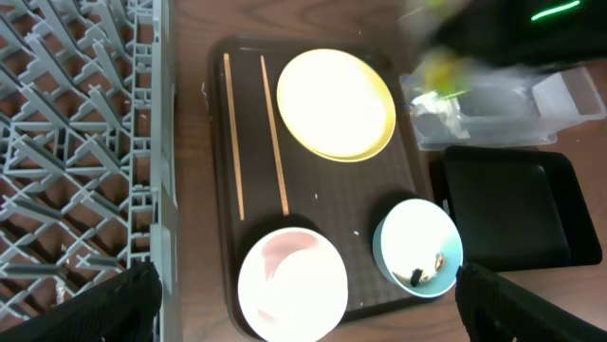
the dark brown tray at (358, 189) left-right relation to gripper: right
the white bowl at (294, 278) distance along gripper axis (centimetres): 20.4
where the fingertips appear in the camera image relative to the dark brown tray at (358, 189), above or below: below
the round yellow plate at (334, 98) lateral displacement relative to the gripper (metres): right by 0.043
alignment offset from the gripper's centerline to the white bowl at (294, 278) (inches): left by 0.5 and down by 8.1
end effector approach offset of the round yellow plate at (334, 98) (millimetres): 401
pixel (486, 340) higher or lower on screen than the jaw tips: lower
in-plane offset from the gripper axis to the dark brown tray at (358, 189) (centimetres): right by 7.4 and down by 14.1
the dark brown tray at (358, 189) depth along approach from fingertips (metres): 0.308
